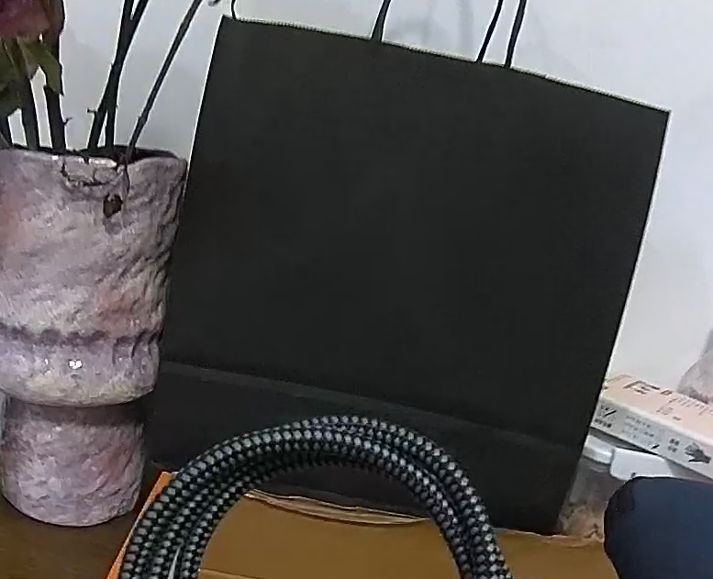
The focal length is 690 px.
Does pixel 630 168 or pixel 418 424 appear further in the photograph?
pixel 418 424

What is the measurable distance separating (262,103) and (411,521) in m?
0.24

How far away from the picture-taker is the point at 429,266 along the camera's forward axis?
1.200ft

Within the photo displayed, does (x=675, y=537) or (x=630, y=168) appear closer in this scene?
(x=675, y=537)

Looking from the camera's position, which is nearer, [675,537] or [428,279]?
[675,537]

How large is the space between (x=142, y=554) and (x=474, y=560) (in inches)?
2.67

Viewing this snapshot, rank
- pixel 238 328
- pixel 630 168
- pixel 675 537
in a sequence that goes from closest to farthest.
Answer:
pixel 675 537
pixel 630 168
pixel 238 328

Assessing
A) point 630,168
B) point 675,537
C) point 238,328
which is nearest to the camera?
point 675,537

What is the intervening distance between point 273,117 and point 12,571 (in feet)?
0.98

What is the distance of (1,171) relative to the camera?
34.6 centimetres

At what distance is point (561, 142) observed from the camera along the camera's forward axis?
0.35m

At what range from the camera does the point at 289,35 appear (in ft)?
1.16

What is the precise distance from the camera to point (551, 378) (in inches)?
14.53

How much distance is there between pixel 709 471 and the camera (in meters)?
0.36

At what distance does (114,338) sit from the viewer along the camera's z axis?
37.2cm

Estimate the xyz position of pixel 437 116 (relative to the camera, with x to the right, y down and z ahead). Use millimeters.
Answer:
(43, -93, 354)

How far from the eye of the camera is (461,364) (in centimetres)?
37.3

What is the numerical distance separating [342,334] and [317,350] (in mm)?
17

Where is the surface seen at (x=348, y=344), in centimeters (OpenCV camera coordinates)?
(-0.5, 3.0, 37.5)

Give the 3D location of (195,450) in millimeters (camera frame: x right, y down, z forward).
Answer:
(-94, 92, 384)

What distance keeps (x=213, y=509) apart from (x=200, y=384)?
0.825 feet

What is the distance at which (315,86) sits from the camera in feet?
1.16

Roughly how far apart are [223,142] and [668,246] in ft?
1.06
